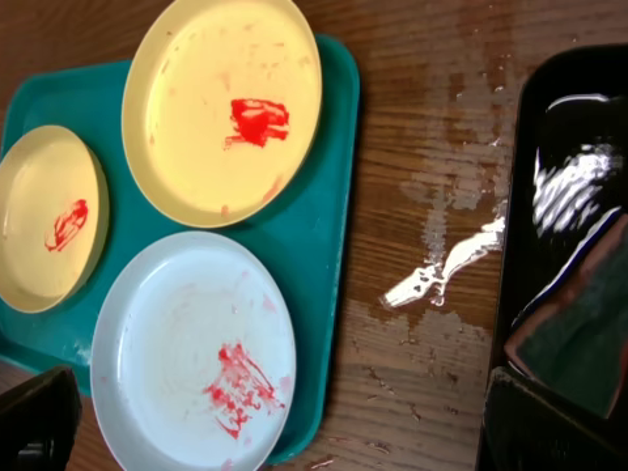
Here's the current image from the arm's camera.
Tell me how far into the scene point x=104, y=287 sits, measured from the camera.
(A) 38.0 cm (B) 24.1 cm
(A)

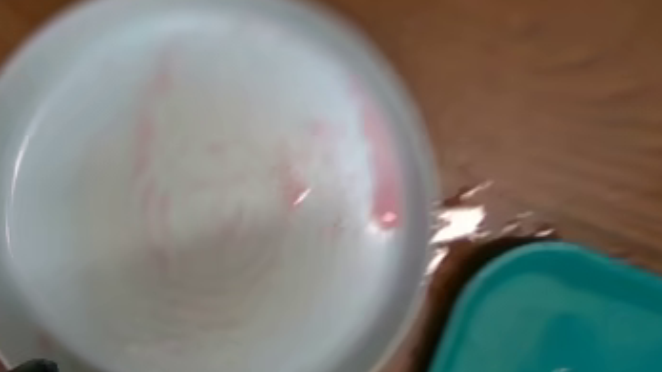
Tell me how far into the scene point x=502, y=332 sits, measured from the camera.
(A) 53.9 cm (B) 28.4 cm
(B)

